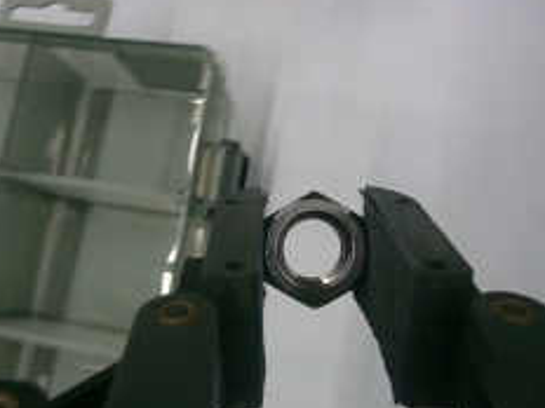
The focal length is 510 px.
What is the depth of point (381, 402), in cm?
17.7
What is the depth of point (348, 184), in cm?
19.2
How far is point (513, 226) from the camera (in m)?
0.182
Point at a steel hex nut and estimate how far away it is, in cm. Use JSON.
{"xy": [318, 289], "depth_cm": 9.1}
